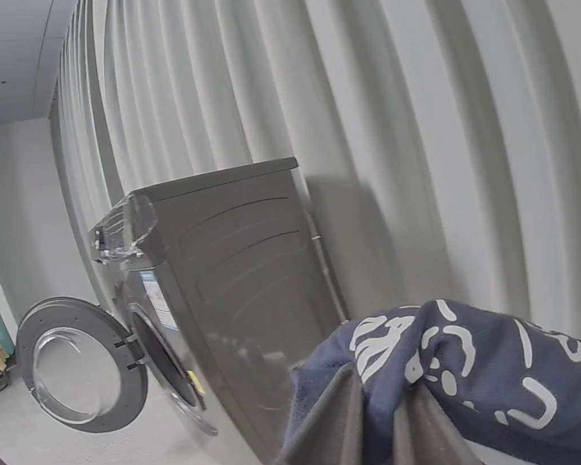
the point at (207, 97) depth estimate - 108.8 cm.
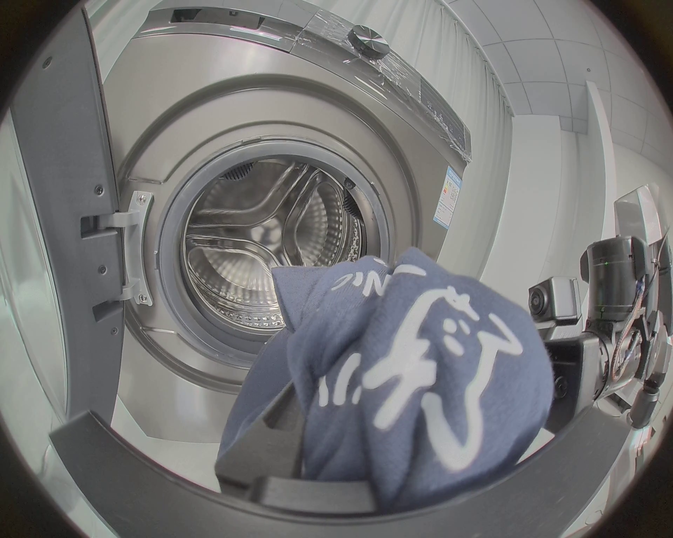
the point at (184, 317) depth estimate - 18.3 cm.
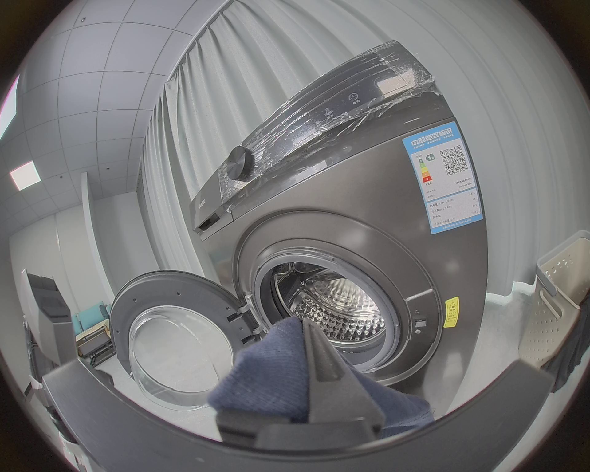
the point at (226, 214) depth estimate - 32.5 cm.
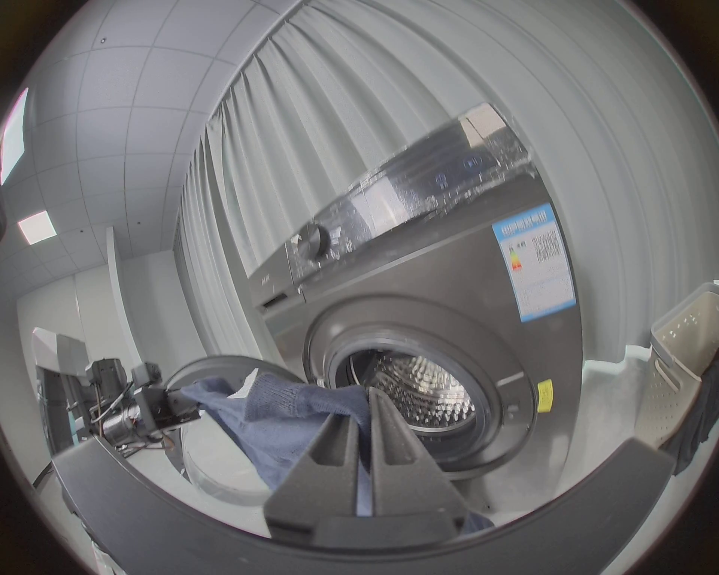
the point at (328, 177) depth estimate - 88.0 cm.
